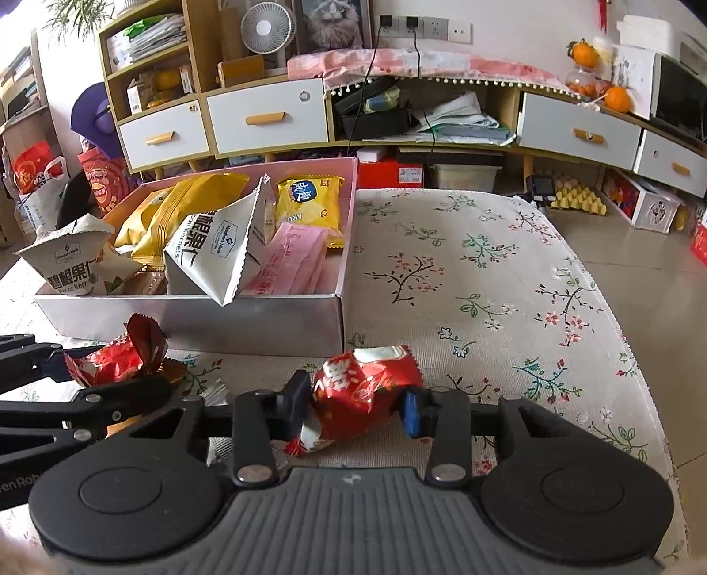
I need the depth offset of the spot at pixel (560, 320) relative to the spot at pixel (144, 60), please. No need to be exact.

-49 cm.

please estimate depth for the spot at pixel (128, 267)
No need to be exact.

19 cm.

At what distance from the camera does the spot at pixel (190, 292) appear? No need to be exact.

17 cm.

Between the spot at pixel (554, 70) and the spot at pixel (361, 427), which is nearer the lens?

The spot at pixel (361, 427).

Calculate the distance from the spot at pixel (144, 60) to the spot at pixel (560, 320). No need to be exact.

122 cm.

